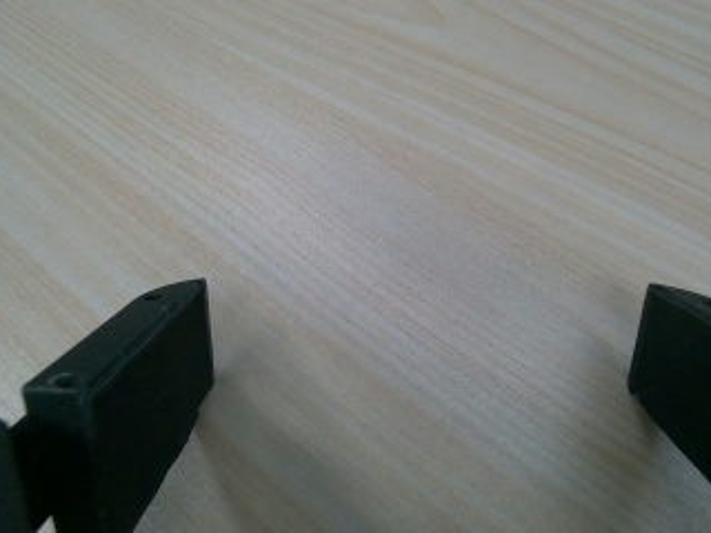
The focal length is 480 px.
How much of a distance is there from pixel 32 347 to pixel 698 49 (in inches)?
7.92

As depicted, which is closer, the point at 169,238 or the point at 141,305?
the point at 141,305

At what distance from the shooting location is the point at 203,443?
0.098 m

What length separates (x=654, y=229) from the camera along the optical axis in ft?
0.382

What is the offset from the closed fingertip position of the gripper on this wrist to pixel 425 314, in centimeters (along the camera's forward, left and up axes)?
(-0.3, -0.3, -0.4)

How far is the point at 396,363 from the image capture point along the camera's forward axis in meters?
0.104

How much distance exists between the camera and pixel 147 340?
6.6 centimetres

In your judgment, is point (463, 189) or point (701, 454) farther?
point (463, 189)

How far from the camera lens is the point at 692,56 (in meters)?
0.144

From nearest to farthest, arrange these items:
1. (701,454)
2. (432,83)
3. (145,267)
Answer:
(701,454)
(145,267)
(432,83)

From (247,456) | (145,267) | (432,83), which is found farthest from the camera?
(432,83)

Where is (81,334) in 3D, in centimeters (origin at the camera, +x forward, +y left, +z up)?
(10.9, 6.1, -1.5)

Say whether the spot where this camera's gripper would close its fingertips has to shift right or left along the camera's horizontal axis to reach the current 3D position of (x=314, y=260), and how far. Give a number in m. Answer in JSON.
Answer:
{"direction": "left", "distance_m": 0.023}

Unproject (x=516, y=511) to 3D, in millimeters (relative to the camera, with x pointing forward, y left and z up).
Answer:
(90, -30, -46)

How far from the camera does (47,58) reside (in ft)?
0.501

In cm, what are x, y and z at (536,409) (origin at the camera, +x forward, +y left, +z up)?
(9.8, -3.7, -3.0)

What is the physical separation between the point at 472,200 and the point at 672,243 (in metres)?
0.049

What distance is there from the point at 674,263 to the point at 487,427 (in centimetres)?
6.2

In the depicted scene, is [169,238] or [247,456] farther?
[169,238]

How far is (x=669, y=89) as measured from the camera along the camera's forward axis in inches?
5.44

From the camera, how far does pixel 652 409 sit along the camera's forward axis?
9.0cm

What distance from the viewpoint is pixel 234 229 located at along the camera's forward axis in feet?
0.397

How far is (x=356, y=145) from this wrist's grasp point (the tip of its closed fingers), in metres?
0.046

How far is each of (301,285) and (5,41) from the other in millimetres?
133

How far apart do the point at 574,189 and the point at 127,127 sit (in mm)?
123

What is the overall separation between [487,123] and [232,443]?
105 mm

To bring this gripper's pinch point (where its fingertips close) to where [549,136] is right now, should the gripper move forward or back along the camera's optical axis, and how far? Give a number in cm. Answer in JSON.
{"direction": "forward", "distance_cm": 1.9}
